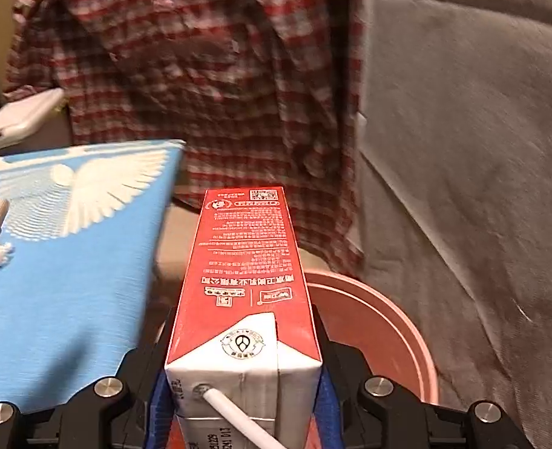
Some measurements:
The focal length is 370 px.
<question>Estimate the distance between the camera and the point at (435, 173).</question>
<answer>Around 0.282 meters</answer>
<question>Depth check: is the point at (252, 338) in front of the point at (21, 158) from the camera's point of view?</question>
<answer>Yes</answer>
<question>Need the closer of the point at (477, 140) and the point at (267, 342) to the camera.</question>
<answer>The point at (267, 342)</answer>
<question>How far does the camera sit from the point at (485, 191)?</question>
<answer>Around 0.213 meters</answer>
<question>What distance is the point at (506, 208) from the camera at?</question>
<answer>Around 0.192 meters</answer>
